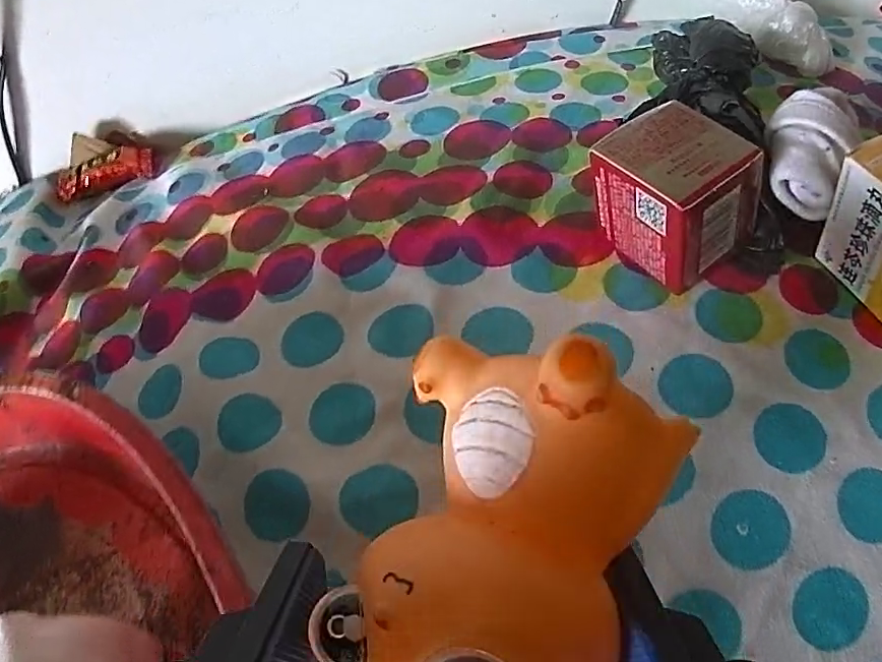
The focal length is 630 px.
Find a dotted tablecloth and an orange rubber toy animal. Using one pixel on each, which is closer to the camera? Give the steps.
Dotted tablecloth: at (819, 523), depth ~ 16.0 cm
Orange rubber toy animal: at (512, 543), depth ~ 9.8 cm
Comparison: 9.8 < 16.0
Closer: orange rubber toy animal
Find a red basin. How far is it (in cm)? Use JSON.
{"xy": [75, 439], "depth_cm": 21.0}
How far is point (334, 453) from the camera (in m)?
0.203
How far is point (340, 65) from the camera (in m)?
0.320
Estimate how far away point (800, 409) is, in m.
0.179
